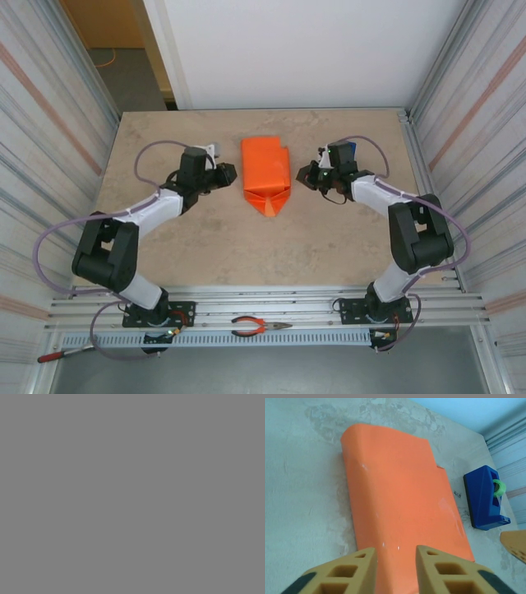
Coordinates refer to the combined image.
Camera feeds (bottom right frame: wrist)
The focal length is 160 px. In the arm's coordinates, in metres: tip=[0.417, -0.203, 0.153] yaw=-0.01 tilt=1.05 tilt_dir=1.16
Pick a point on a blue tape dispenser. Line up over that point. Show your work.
Blue tape dispenser: at (485, 498)
Where the gripper would land: (332, 563)
Error right in the image ≈ 0.319 m
Error up in the image ≈ 0.156 m
Image right, in the arm's axes = (cos(yaw), sin(yaw)) = (cos(-0.01), sin(-0.01)) = (1.000, -0.010)
Image up, in the arm's axes = (-sin(yaw), cos(yaw)) = (0.010, 1.000)
Move = error right × image right + error up × image up = 0.319 × (1.000, -0.010) + 0.156 × (0.010, 1.000) = (0.321, 0.153) m
Target = tip + move = (0.417, -0.203) + (0.321, 0.153) = (0.738, -0.050) m
Distance to move = √(0.321² + 0.153²) = 0.356 m
Lined up before the move (within 0.02 m)? 0.356 ≥ 0.02, so no
